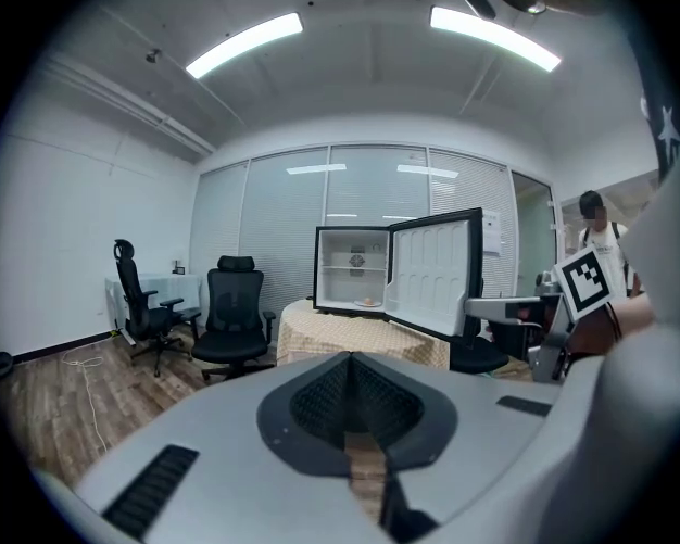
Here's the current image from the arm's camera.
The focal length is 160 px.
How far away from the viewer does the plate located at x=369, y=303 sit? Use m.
0.90m
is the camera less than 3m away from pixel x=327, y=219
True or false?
True
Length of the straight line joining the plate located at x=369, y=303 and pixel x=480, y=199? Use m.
1.76m
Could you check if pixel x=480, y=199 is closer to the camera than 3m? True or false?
True
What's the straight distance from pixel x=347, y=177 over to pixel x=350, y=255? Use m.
1.07m
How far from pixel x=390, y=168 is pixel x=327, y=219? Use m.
0.88m
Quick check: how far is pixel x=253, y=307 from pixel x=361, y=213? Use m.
1.38m
